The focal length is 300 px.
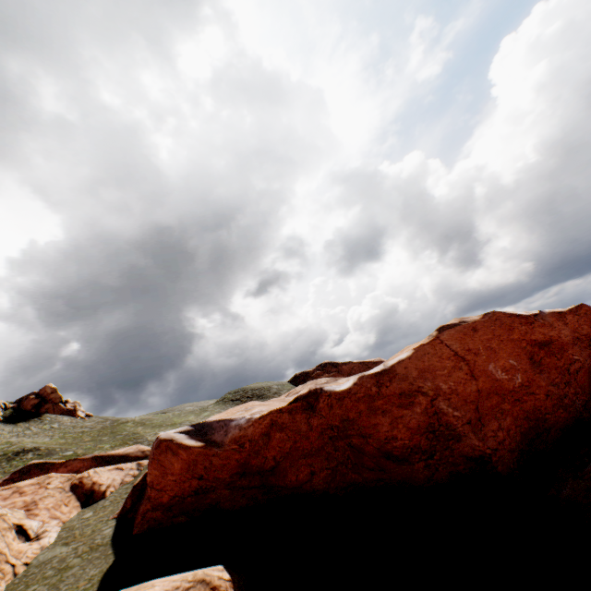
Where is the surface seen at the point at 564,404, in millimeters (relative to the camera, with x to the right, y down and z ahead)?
(16397, 6609, 18000)

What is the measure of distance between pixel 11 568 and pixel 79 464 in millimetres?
14885

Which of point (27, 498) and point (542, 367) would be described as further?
point (27, 498)

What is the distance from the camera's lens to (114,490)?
1042 inches

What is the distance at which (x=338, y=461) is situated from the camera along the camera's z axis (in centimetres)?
1798

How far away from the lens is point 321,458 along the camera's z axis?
18.1 meters

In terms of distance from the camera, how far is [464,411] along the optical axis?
53.3 ft

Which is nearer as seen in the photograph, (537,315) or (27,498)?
(537,315)

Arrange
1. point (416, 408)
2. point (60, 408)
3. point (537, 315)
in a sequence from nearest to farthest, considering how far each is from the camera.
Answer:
point (416, 408) → point (537, 315) → point (60, 408)

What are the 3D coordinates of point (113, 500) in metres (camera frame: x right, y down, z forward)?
(-15.12, 17.04, 24.50)

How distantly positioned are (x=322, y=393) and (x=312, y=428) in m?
2.22

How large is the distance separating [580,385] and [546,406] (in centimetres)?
401

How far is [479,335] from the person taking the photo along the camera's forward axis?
18.0m

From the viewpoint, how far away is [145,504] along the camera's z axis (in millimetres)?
19531

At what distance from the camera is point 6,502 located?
74.4 feet

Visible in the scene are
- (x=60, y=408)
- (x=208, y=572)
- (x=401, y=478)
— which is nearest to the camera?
(x=208, y=572)

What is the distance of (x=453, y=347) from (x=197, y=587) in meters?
16.4

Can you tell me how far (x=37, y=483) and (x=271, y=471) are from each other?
71.2 feet

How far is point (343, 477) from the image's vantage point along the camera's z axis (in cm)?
1811

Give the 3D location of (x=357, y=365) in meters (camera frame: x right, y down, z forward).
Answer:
(13.35, 14.94, 63.31)

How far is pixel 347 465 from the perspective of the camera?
17.9 metres

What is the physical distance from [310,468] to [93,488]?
68.7ft

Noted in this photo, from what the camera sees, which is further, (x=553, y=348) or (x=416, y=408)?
(x=553, y=348)
